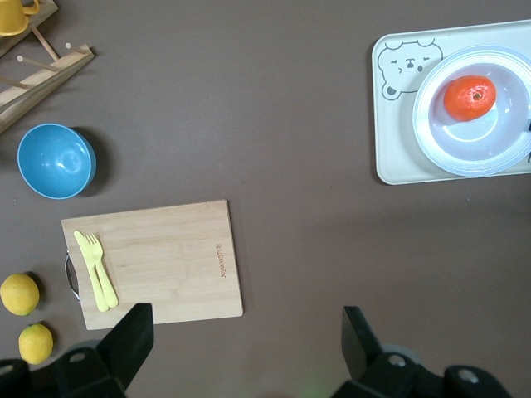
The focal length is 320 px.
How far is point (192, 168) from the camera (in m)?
0.617
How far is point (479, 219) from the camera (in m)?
0.613
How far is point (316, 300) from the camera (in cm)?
65.1
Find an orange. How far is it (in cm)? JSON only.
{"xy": [470, 94], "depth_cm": 52.7}
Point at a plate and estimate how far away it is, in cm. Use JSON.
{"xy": [479, 147], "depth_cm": 59.1}
